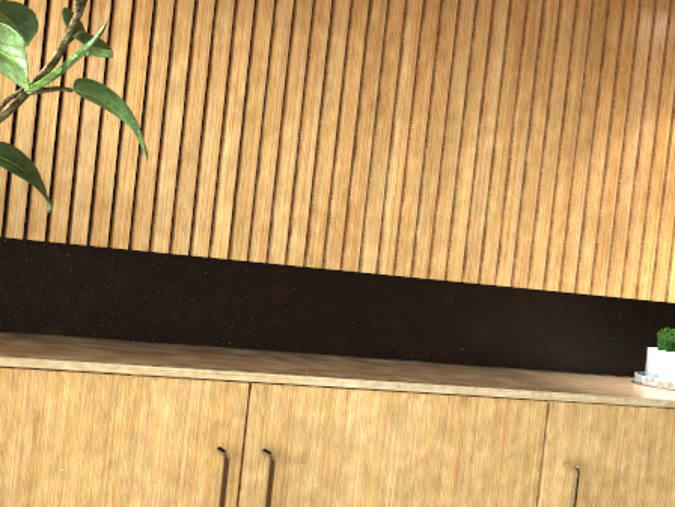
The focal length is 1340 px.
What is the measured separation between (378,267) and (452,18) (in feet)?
3.53

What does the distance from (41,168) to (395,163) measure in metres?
1.45

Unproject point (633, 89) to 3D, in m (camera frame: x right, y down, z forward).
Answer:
(1.31, -0.72, 5.92)

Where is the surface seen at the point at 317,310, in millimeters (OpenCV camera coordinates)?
(-86, 239, 5627)

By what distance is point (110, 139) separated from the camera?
5055 millimetres

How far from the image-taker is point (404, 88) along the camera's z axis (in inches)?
217

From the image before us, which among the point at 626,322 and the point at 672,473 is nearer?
the point at 672,473

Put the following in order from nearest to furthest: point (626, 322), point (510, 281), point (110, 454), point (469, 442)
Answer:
point (110, 454)
point (469, 442)
point (510, 281)
point (626, 322)

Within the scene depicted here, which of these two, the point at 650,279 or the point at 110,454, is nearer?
the point at 110,454

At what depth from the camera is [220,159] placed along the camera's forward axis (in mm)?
5252

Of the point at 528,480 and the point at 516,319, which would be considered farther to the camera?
the point at 516,319

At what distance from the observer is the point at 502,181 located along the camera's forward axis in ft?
18.7

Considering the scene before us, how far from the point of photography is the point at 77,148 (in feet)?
16.6

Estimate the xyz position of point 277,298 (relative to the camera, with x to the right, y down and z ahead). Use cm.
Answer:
(-25, 19, 556)

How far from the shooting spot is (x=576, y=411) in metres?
5.19

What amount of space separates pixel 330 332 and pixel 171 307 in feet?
2.32

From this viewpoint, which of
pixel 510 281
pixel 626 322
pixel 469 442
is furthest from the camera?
pixel 626 322

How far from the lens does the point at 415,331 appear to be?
581 centimetres

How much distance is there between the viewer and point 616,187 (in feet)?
19.4

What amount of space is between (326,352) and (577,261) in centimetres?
120

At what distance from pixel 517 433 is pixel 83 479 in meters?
1.67

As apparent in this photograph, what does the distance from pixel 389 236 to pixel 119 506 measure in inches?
65.4

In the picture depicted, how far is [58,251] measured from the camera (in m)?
5.20
